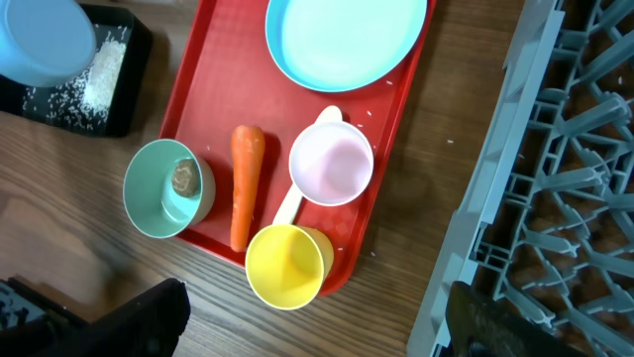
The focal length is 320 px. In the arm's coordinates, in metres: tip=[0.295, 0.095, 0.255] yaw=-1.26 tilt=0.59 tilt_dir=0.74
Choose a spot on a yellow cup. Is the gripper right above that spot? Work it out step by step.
Yellow cup: pixel (289, 252)
Going straight down, the gripper lands at: (379, 233)
Error right in the picture ≈ -0.096 m
Error up in the picture ≈ -0.021 m
Picture right, in the arm's axes = (cos(yaw), sin(yaw)) = (cos(-1.26), sin(-1.26)) = (0.306, -0.952)
Picture up, in the arm's axes = (-sin(yaw), cos(yaw)) = (0.952, 0.306)
Move = error right * picture right + error up * picture up = -0.096 * (0.306, -0.952) + (-0.021) * (0.952, 0.306) = (-0.049, 0.085) m
Goal = tip + move = (0.295, 0.095) + (-0.049, 0.085) = (0.246, 0.180) m
Length of the move = sqrt((-0.049)^2 + 0.085^2) = 0.098 m
Lined up (within 0.02 m)? 0.098 >= 0.02, so no
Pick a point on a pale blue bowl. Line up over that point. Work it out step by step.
Pale blue bowl: pixel (340, 41)
Going straight down, the gripper lands at: (379, 233)
Error right in the picture ≈ -0.041 m
Error up in the picture ≈ 0.222 m
Picture right, in the arm's axes = (cos(yaw), sin(yaw)) = (cos(-1.26), sin(-1.26)) = (0.306, -0.952)
Picture up, in the arm's axes = (-sin(yaw), cos(yaw)) = (0.952, 0.306)
Move = error right * picture right + error up * picture up = -0.041 * (0.306, -0.952) + 0.222 * (0.952, 0.306) = (0.199, 0.107) m
Goal = tip + move = (0.295, 0.095) + (0.199, 0.107) = (0.494, 0.202) m
Length of the move = sqrt(0.199^2 + 0.107^2) = 0.226 m
Lined up before moving (within 0.02 m)? 0.226 >= 0.02, so no
